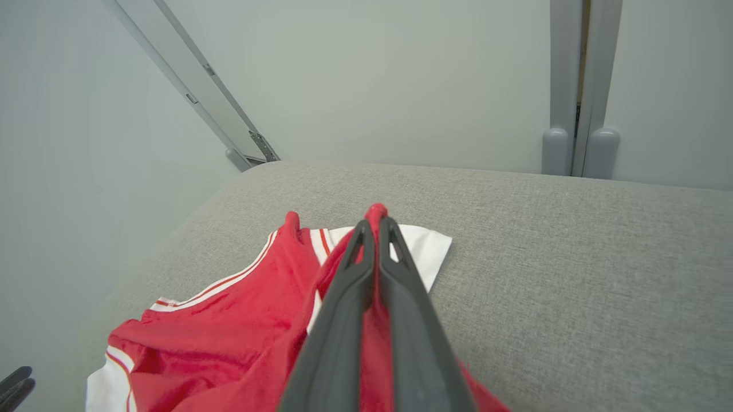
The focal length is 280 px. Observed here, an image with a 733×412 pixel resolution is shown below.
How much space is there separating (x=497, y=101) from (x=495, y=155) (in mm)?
118

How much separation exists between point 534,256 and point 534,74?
1.193ft

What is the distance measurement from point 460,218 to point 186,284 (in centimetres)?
31.9

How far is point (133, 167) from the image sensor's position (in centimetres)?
85.7

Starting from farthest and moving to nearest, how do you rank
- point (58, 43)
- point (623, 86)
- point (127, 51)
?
point (127, 51) → point (58, 43) → point (623, 86)

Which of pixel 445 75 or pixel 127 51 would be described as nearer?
pixel 445 75

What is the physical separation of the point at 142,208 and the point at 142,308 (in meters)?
0.722

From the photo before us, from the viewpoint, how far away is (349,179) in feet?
1.245

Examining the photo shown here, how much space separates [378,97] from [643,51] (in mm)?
443

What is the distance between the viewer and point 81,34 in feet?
2.334

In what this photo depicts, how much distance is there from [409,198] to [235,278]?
20.2 cm

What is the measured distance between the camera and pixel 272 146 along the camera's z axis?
1.077 m

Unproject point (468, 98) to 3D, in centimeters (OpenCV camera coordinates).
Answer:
(19.2, -19.9, 51.8)

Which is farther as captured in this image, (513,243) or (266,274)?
(266,274)

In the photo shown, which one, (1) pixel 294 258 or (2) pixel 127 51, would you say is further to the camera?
(2) pixel 127 51

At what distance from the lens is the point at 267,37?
26.99 inches

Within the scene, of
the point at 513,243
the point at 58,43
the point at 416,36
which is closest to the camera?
the point at 513,243

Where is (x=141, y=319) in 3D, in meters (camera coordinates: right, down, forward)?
(-0.237, 0.121, 0.293)

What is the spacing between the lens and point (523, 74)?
17.36 inches

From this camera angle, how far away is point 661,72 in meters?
0.344

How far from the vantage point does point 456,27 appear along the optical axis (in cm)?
44.4

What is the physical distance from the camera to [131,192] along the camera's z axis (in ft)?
2.823

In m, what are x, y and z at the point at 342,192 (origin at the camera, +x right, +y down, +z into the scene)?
(-0.029, -0.017, 0.357)
